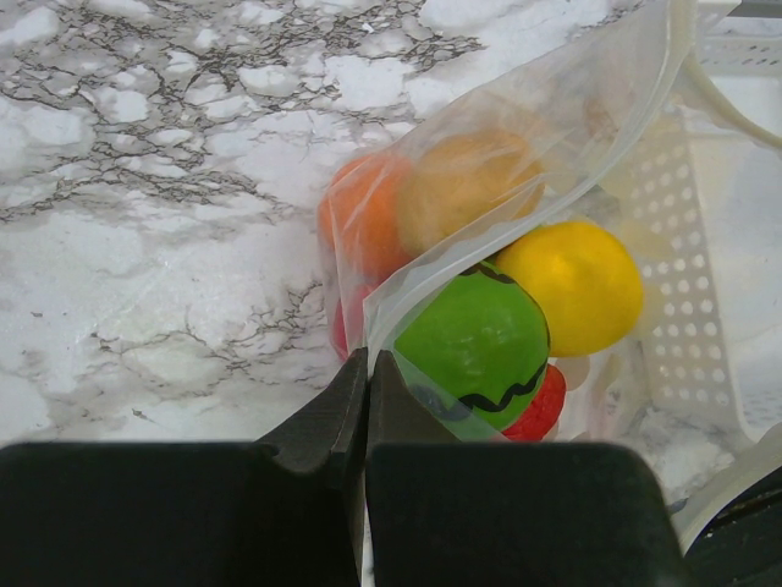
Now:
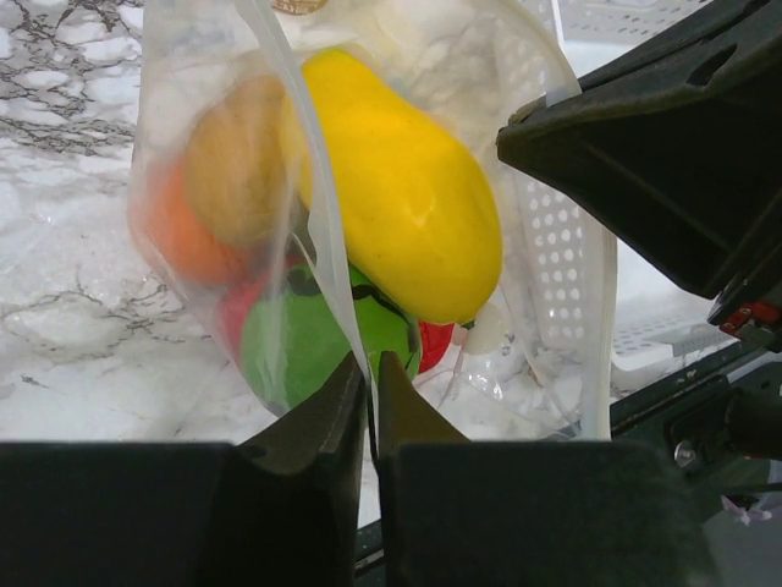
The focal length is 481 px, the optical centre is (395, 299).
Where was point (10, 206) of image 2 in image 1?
[135, 251]
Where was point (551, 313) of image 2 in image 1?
[667, 373]
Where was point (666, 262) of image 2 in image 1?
moved
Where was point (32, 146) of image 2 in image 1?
[157, 196]
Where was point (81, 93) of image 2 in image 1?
[201, 148]
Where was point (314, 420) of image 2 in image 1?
on the gripper
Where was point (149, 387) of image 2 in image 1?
[243, 427]
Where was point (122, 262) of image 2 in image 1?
[226, 304]
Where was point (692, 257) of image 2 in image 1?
moved
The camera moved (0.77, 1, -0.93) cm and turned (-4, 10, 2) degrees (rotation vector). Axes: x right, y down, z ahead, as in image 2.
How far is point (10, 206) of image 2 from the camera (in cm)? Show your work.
In image 1: (135, 251)
Lens distortion: small
Corrected for the turn = (135, 251) rotated by (4, -10, -2) degrees = (8, 221)
Parallax in y = 221 - 206 = 15 px
Pixels from centre = 221 - 299 = -78 px
Depth = (focal length * move down - pixels from centre * move ahead) / parallax = (481 * 1 - (-78) * (-0.93)) / 15 = (481 - 72.54) / 15 = 408.46 / 15 = 27.2 cm
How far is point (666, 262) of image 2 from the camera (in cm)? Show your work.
In image 1: it moved, so can't triangulate
Estimated depth ≈ 13.5 cm
